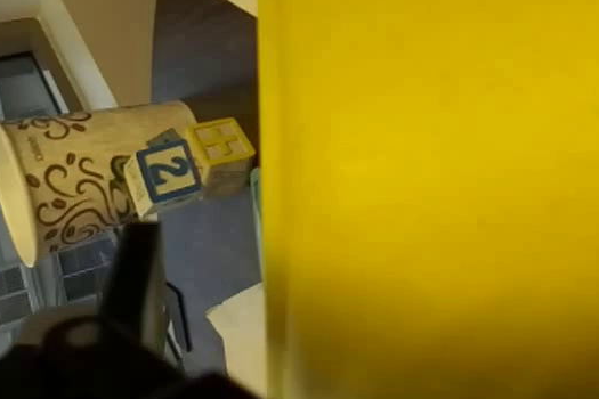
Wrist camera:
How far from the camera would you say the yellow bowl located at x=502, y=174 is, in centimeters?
around 12.8 cm
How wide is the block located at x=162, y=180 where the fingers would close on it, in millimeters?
around 38 mm
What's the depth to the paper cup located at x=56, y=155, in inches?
around 18.0 in
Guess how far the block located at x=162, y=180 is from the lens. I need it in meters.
around 0.437 m
